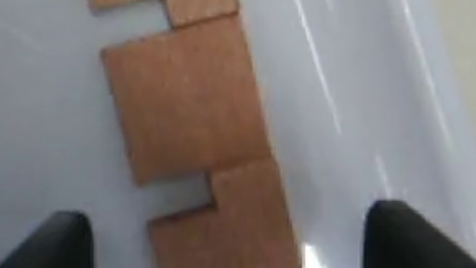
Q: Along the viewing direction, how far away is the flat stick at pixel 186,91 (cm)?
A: 14.1
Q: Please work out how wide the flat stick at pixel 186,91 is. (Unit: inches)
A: 1.0
